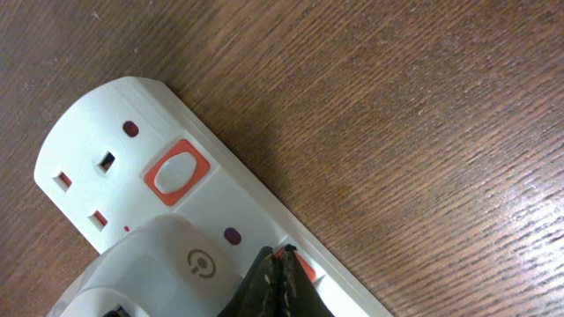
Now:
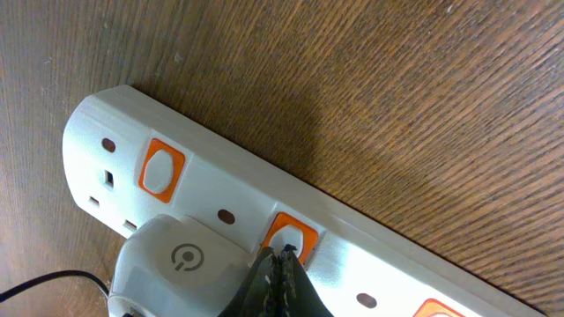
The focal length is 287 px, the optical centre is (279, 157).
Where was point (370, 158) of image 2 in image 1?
[346, 212]
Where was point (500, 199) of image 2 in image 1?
[441, 261]
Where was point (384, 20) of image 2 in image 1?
[376, 108]
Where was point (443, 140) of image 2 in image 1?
[405, 205]
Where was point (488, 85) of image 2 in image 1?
[440, 169]
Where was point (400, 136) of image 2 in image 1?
[373, 197]
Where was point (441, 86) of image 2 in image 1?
[409, 164]
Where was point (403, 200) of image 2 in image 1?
[366, 253]
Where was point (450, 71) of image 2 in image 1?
[416, 154]
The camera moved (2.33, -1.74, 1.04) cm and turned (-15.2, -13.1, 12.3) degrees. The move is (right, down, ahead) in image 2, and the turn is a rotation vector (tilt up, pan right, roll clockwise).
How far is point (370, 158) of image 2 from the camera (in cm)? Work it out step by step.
Match in image 1: (346, 212)
Lens distortion: small
With the camera's turn undone = (346, 212) rotated by (15.2, 13.1, -12.3) degrees = (422, 113)
Parallax in x = 422 - 370 = 52 px
Pixels from centre = 422 - 279 = 143 px
Depth = (focal length * move right - pixels from centre * move ahead) / parallax = (287 * 2.33 - 143 * 1.04) / 52 = (668.71 - 148.72) / 52 = 519.99 / 52 = 10.0 cm
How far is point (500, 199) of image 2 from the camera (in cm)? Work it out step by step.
Match in image 1: (441, 261)
Lens distortion: small
With the camera's turn undone = (441, 261) rotated by (15.2, 13.1, -12.3) degrees = (545, 144)
Parallax in y = 144 - 199 = -55 px
Pixels from centre = 144 - 157 = -13 px
Depth = (focal length * move down - pixels from centre * move ahead) / parallax = (287 * (-1.74) - (-13) * 1.04) / (-55) = (-499.38 - (-13.52)) / (-55) = -485.86 / (-55) = 8.8 cm
